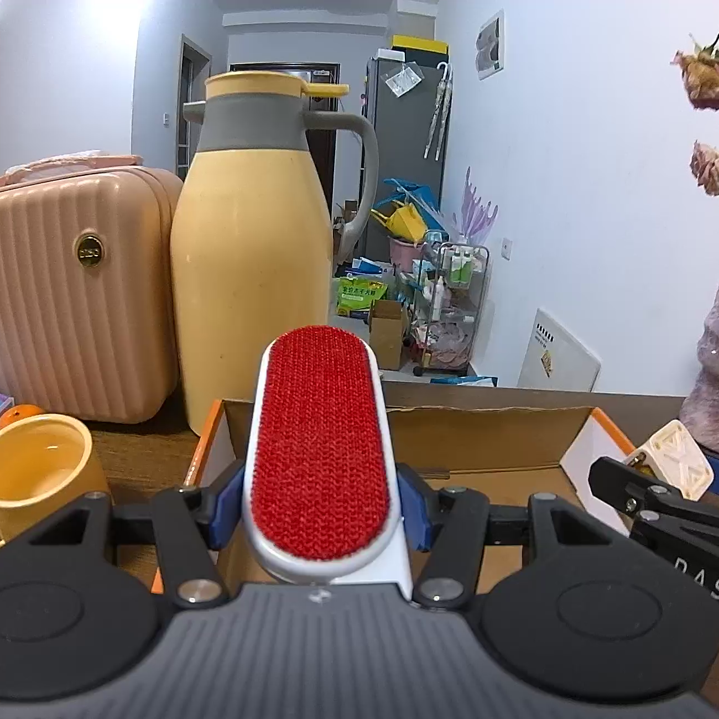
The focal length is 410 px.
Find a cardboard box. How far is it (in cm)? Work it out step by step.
Location: (386, 313)
Endpoints: (369, 332), (402, 336)
Span in pixels = √((402 - 369)² + (336 - 332)²) = 33 px
Physical span ≈ 16.9 cm
Depth = focal length · physical span / span in pixels = 410 · 16.9 / 33 = 210.0 cm
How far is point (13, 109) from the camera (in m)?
1.836
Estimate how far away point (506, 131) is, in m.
1.521
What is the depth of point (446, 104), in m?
2.304
